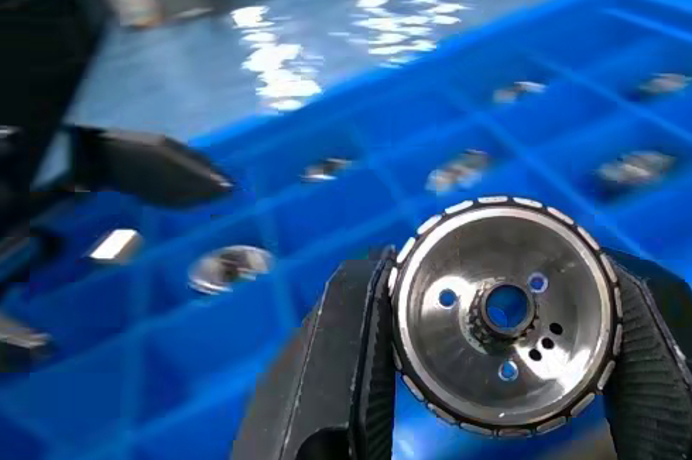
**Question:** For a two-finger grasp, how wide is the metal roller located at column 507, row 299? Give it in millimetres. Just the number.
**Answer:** 33

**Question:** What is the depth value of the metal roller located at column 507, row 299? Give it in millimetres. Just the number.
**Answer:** 86

